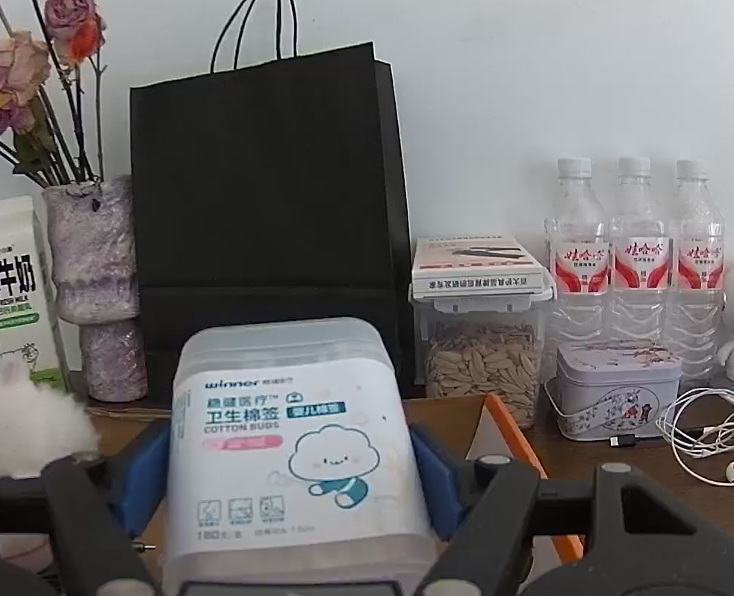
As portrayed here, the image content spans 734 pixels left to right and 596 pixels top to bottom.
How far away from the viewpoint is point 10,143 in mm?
530

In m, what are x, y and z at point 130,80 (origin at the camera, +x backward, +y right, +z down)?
(-0.575, -0.271, -0.259)

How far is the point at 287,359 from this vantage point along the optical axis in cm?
12.9

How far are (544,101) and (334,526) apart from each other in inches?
19.71

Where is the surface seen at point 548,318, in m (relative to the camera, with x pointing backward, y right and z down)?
(-0.497, 0.169, 0.019)

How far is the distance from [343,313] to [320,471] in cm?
36.6

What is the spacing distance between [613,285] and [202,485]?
0.468m

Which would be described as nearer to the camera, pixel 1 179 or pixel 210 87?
pixel 210 87

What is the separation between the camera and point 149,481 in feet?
0.331

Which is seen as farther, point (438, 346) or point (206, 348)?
point (438, 346)

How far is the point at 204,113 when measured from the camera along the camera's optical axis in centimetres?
47.1

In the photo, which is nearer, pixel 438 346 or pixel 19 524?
pixel 19 524

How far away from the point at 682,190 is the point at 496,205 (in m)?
0.193

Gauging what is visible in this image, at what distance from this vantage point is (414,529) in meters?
0.100

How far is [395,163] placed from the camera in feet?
1.543

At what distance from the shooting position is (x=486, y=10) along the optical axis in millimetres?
492

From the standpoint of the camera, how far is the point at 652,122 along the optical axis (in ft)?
1.581

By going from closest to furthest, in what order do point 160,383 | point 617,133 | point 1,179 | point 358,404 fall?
1. point 358,404
2. point 617,133
3. point 160,383
4. point 1,179

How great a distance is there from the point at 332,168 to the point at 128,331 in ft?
0.919

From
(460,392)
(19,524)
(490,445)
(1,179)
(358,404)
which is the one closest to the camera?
(19,524)

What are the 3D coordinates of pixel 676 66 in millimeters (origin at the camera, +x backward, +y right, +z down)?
(-463, 321, -230)

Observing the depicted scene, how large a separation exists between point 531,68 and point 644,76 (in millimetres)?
120

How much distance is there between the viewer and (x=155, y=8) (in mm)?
551
